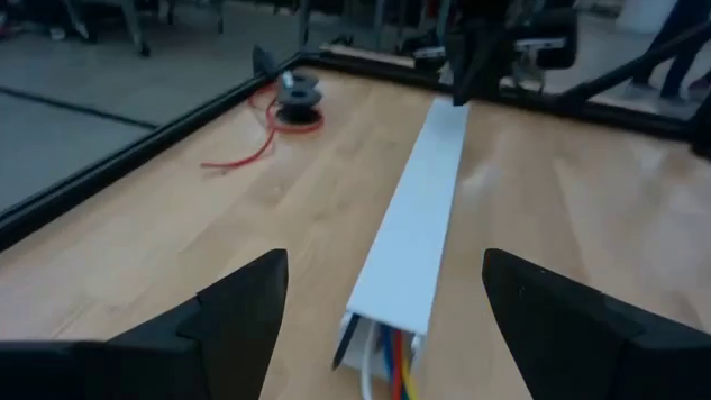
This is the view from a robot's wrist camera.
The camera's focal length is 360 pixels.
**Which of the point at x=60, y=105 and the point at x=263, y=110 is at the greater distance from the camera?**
the point at x=60, y=105

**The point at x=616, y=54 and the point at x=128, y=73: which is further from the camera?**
the point at x=616, y=54

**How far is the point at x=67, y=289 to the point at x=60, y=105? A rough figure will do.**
210 centimetres

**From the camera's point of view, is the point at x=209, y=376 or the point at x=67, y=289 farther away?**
the point at x=67, y=289

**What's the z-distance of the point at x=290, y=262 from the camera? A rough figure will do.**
32 centimetres

